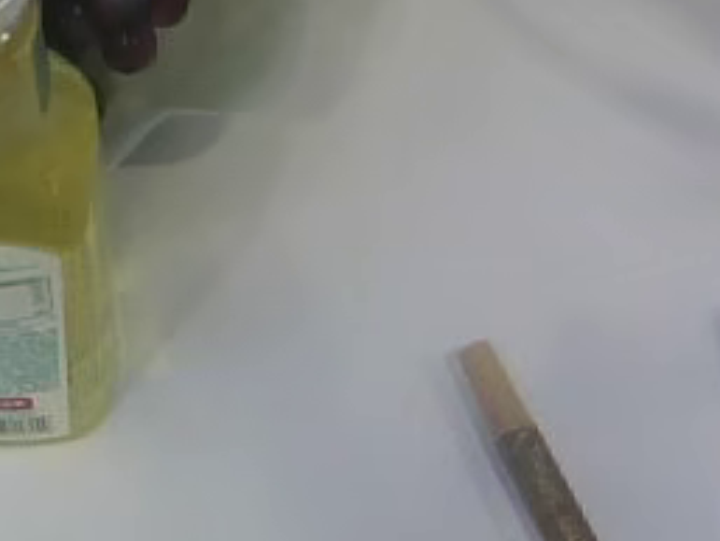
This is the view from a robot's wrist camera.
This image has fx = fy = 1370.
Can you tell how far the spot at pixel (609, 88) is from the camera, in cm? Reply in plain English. The range from the camera to the spot at pixel (609, 88) is 51.5 cm.
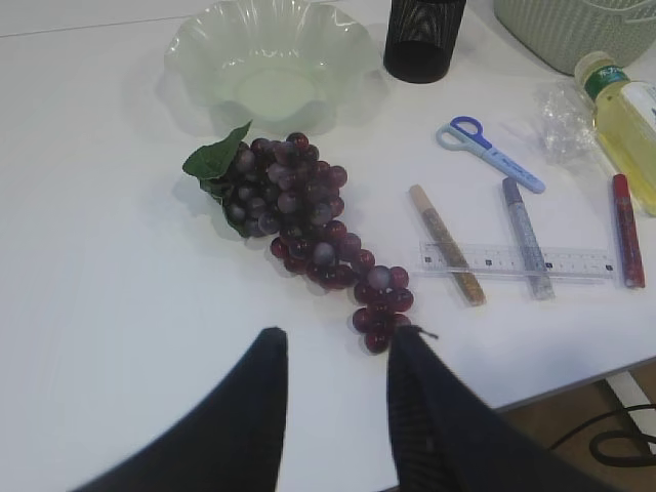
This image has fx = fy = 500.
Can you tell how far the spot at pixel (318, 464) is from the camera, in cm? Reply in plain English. The range from the camera to the spot at pixel (318, 464) is 33.2 cm.
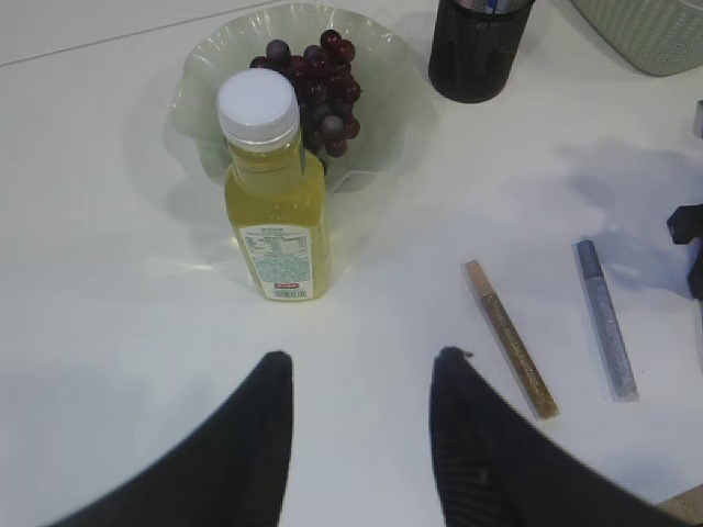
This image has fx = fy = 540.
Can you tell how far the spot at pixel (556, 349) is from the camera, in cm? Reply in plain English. The range from the camera to the spot at pixel (556, 349) is 41.6 cm.
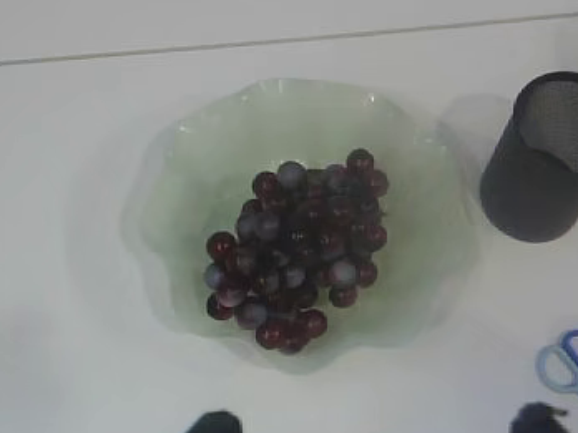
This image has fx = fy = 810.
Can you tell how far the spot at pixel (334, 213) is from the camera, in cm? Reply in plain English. The range from the camera to the spot at pixel (334, 213) is 49.2 cm.
